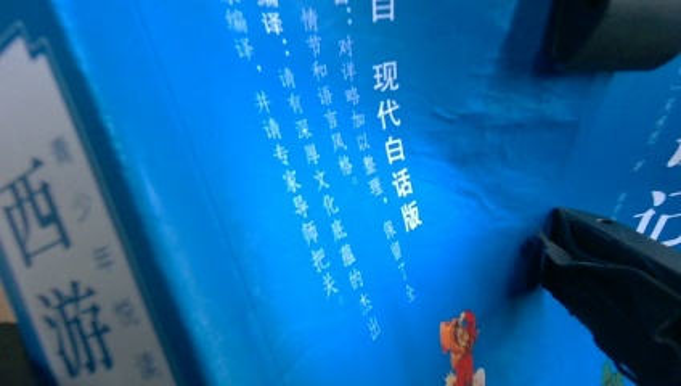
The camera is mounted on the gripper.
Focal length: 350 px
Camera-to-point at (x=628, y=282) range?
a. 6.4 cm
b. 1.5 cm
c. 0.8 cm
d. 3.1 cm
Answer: a. 6.4 cm
